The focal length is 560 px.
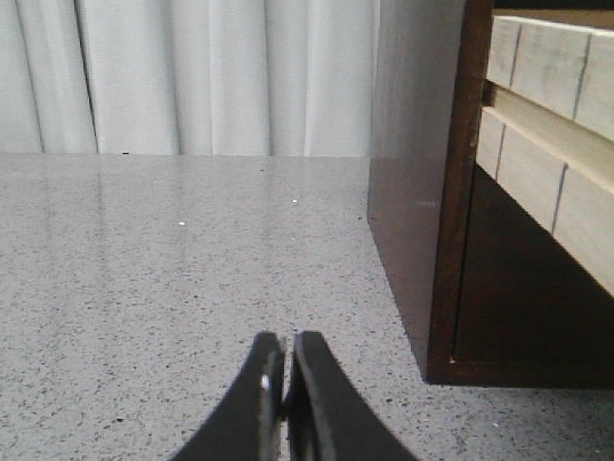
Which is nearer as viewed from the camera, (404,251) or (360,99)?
(404,251)

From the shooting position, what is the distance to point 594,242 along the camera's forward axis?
0.155m

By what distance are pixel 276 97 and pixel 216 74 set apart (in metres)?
0.083

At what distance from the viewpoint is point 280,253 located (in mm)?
441

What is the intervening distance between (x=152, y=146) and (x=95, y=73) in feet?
0.367

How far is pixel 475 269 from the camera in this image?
268mm

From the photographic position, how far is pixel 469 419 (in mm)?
267

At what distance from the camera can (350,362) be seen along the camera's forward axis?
308 millimetres

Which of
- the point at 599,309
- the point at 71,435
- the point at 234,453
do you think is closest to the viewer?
the point at 234,453

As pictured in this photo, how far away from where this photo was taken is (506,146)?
21.8cm

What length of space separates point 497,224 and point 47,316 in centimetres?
26.5

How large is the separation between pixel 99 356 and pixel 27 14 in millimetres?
541

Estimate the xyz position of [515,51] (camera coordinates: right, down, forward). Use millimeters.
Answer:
(76, -66, 209)

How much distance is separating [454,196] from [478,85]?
0.163ft

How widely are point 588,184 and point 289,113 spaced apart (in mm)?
602

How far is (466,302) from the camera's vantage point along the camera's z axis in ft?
0.899

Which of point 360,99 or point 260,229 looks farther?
point 360,99

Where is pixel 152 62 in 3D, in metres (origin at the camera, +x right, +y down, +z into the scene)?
(-0.191, -0.208, 0.684)

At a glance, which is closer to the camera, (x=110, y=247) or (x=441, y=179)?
(x=441, y=179)

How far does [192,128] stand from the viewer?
28.75 inches

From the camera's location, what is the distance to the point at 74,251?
0.436m

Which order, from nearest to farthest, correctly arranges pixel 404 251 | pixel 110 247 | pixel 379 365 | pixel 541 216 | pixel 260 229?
pixel 541 216 < pixel 379 365 < pixel 404 251 < pixel 110 247 < pixel 260 229

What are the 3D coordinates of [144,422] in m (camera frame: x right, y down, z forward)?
(-0.074, 0.088, 0.259)
